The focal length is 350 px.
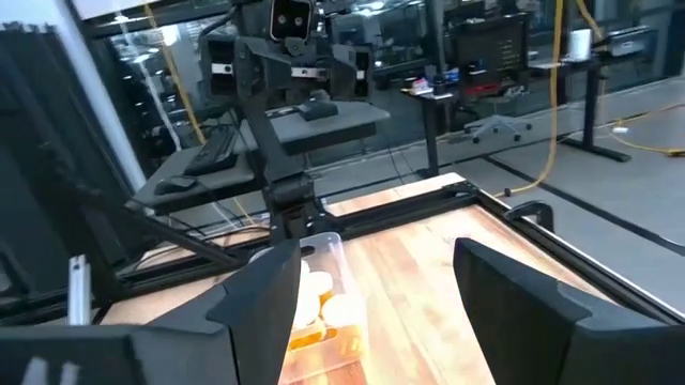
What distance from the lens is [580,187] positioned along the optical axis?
2479 mm

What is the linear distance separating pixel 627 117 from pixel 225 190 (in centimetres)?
421.7

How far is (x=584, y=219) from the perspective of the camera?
2.105 meters

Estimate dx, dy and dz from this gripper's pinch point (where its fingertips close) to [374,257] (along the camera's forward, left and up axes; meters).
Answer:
(0.509, -0.033, -0.098)

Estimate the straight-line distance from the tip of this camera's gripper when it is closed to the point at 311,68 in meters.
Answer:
0.302

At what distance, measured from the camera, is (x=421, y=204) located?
2.430 ft

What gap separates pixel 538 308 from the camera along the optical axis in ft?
0.215

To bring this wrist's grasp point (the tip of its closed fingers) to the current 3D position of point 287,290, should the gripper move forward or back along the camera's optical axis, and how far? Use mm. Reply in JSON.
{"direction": "back", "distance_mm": 21}

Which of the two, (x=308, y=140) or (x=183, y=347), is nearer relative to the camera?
(x=183, y=347)

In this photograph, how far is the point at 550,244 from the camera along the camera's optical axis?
1.764 feet

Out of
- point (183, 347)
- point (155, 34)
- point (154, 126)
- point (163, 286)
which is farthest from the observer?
point (154, 126)

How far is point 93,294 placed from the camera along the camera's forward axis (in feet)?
2.012

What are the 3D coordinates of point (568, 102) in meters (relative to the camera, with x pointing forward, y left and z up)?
(4.017, -2.561, 1.051)

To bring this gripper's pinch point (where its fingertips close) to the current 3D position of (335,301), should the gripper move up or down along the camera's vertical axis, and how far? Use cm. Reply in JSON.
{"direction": "down", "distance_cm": 11.3}

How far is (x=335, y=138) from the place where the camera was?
1.019 metres

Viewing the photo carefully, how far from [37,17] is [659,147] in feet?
16.443

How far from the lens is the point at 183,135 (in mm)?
3540

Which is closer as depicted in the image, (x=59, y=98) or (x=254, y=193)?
(x=254, y=193)

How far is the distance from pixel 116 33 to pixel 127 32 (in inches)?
3.88

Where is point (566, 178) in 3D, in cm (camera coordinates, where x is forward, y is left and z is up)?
(265.8, -167.5, 10.7)

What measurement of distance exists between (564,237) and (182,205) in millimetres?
1993

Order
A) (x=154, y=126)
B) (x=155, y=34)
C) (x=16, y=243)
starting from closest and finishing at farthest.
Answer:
(x=16, y=243) < (x=155, y=34) < (x=154, y=126)

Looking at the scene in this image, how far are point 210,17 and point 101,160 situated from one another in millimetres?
1624

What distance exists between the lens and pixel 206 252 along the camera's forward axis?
2.115 ft

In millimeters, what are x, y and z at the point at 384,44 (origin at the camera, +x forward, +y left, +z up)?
(3569, -362, 1525)

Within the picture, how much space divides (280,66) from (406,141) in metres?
3.725

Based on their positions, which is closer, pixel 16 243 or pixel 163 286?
pixel 163 286
